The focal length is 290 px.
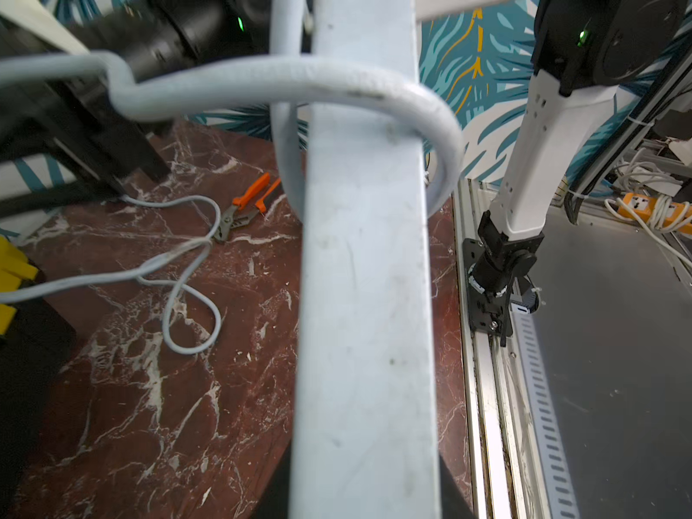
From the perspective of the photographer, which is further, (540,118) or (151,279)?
(151,279)

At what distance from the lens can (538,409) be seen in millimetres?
410

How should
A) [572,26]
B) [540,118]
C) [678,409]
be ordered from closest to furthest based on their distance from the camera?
[572,26] → [540,118] → [678,409]

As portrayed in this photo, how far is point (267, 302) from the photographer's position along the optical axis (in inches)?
18.26

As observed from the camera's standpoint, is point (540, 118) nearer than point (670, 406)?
Yes

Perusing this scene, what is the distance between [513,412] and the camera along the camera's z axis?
1.324ft

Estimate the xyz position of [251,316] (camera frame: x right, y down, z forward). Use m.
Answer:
(-0.141, 0.081, 0.446)

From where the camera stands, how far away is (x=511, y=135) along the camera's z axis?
65.0 cm

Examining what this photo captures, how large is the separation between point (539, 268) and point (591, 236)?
8.39 inches

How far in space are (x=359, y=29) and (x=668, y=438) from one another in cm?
64.7

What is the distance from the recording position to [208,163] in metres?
0.651

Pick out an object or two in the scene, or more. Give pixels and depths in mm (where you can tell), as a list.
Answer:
- thin cable (182, 284)
- power strip (363, 291): 59 mm
- thick white cord (283, 81)

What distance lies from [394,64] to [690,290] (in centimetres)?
90.7

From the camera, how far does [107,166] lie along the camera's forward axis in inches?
6.82

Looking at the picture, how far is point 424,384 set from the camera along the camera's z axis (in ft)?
0.179

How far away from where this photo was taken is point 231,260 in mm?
504

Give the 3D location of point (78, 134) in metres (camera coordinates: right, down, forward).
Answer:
(-0.137, -0.060, 0.156)

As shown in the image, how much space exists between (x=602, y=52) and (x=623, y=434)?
0.472 meters
